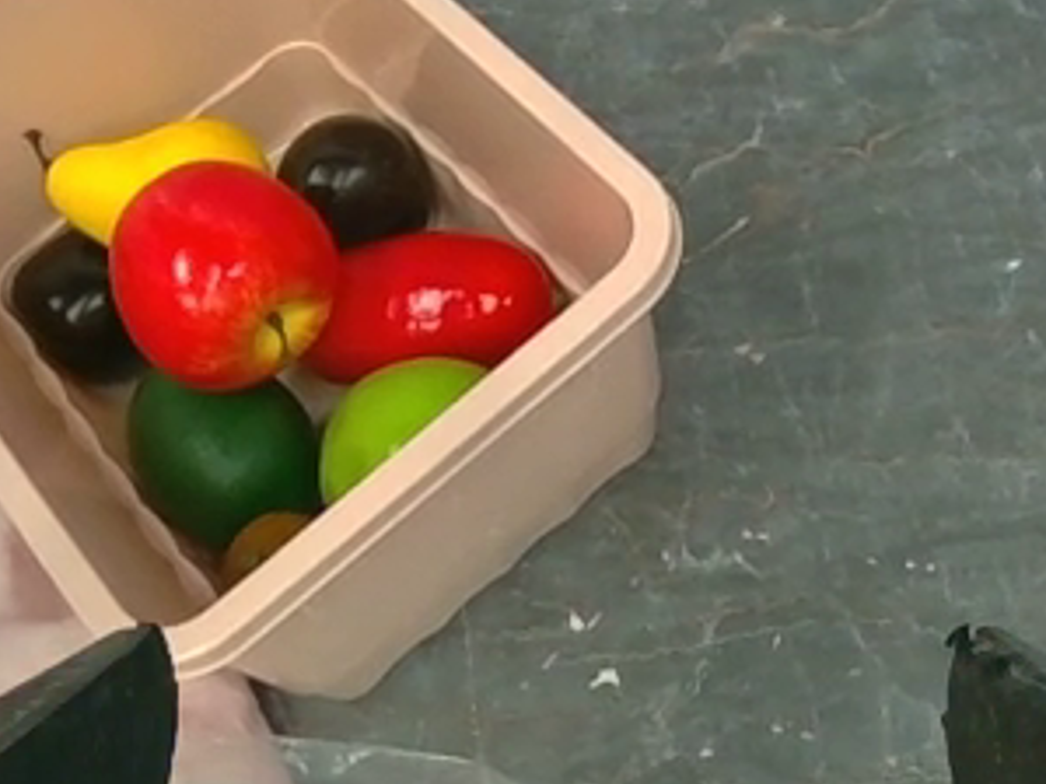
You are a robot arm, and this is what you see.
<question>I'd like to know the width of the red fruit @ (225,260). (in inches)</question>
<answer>3.1in.</answer>
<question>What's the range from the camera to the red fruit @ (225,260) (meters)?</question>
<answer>0.462m.</answer>
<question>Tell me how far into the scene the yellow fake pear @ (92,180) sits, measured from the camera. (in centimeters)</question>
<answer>54.1cm.</answer>
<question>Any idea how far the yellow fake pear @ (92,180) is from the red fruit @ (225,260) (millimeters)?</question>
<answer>117mm.</answer>
